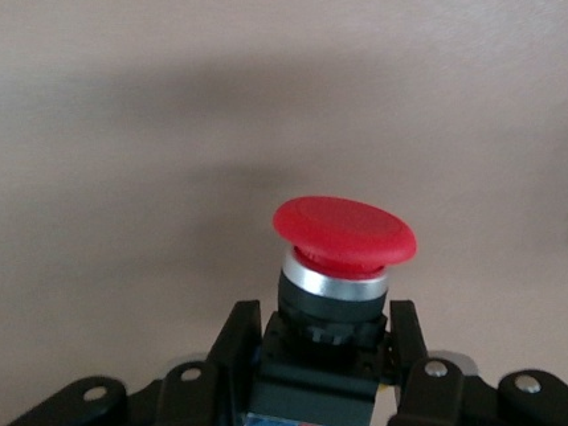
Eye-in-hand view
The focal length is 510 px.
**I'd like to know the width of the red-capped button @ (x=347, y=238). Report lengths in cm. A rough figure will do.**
4 cm, roughly.

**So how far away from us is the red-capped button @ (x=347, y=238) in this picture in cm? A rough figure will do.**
12 cm, roughly.

